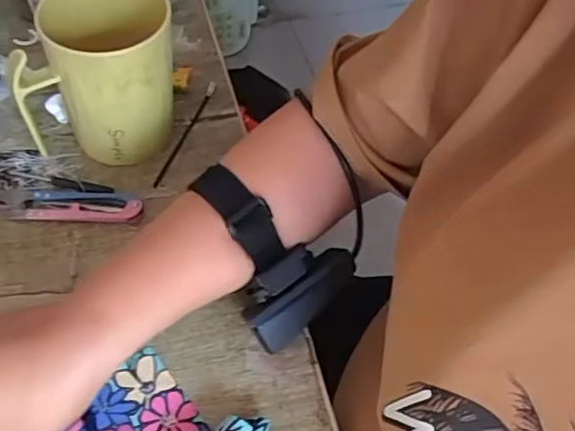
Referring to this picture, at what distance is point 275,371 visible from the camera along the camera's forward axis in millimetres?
342

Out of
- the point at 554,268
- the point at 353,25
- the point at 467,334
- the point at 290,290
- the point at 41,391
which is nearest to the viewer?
the point at 554,268

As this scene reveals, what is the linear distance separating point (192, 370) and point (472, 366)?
0.593 ft

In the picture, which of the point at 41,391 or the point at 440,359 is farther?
the point at 41,391

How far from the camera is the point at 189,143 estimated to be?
439 mm

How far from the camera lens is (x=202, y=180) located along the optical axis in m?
0.32

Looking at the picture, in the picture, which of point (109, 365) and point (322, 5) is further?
point (322, 5)

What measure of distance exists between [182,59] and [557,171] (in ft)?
1.19

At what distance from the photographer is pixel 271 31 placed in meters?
1.62

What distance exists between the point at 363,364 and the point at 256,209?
135mm

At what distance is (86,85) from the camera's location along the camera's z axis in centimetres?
35.3

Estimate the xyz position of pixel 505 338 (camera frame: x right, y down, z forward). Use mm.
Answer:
(73, 42, 201)

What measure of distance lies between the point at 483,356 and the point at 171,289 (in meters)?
0.15

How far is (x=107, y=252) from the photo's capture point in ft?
1.23

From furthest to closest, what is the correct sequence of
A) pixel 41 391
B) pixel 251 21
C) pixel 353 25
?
1. pixel 353 25
2. pixel 251 21
3. pixel 41 391

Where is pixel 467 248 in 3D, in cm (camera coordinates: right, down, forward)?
(6.8, 1.3, 23.0)

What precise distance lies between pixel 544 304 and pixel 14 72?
31.3 cm

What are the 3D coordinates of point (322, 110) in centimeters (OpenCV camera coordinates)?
(1.7, -5.6, 31.7)

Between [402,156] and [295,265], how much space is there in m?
0.08

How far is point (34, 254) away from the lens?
368 mm

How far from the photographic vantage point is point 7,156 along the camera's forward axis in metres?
0.41

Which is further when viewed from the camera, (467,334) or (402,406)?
(402,406)

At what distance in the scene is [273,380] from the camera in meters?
0.34
